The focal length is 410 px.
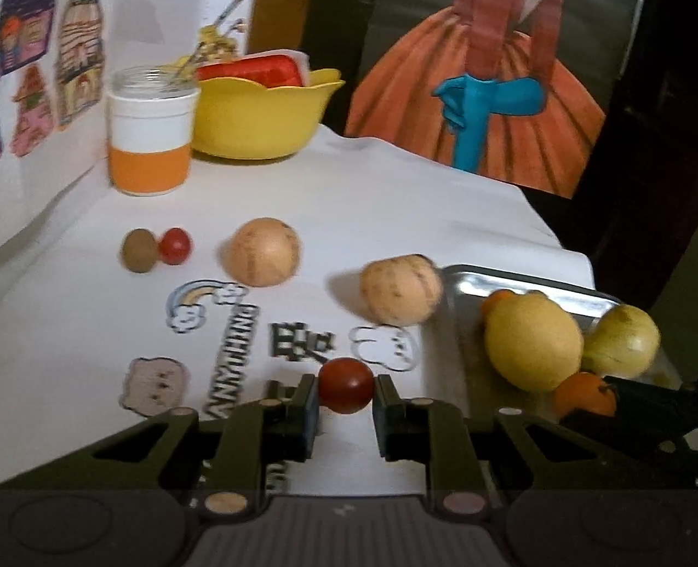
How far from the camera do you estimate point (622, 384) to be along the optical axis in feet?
0.476

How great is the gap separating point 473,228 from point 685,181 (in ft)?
2.228

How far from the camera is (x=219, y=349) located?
0.691ft

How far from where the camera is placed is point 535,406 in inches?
8.57

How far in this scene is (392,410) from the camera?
0.113m

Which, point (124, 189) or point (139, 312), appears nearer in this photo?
point (139, 312)

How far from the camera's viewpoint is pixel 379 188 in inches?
17.39

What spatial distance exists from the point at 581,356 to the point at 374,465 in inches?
5.97

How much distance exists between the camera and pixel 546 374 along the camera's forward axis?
0.202 metres

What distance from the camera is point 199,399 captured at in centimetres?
18.1

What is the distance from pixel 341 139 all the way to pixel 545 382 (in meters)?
0.449

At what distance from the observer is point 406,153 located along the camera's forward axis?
1.864 ft

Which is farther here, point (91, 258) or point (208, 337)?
point (91, 258)

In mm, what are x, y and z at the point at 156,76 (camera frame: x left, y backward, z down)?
(170, -298, -184)

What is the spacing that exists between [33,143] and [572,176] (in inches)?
40.86

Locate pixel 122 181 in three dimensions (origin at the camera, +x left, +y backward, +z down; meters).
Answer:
(0.202, -0.315, -0.092)

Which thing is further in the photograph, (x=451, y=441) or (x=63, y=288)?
(x=63, y=288)

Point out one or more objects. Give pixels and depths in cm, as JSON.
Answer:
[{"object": "brown fruit", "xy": [140, 250], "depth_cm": 23.9}, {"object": "white tablecloth", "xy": [396, 213], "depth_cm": 39.8}, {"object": "small red tomato", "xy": [345, 384], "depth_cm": 15.0}]
